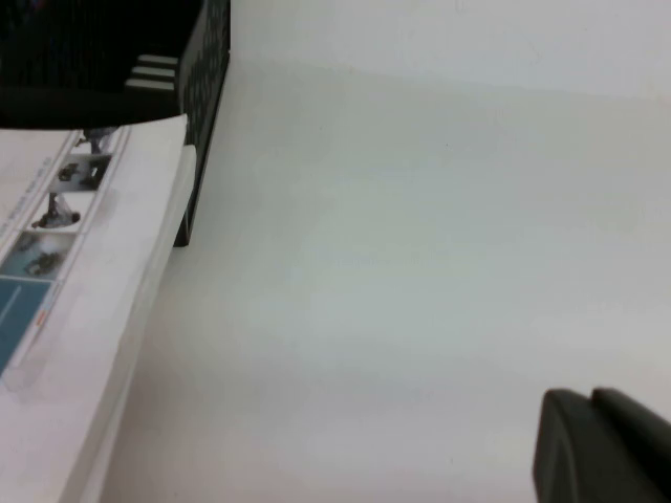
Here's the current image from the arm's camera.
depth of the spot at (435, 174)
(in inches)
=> 18.5 in
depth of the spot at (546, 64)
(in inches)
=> 22.8 in
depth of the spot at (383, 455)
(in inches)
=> 11.2 in
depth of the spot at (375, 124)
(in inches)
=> 20.2 in
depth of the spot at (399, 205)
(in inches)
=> 17.1 in
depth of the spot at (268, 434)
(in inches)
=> 11.2 in
